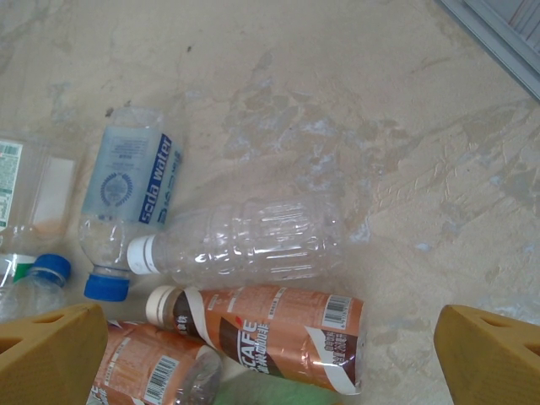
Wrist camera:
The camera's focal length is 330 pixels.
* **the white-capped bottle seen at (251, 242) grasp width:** 5.7 centimeters
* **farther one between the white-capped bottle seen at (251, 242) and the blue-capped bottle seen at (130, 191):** the blue-capped bottle
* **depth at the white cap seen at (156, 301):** 25.6 centimeters
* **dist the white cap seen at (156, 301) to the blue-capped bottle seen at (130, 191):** 8.8 centimeters
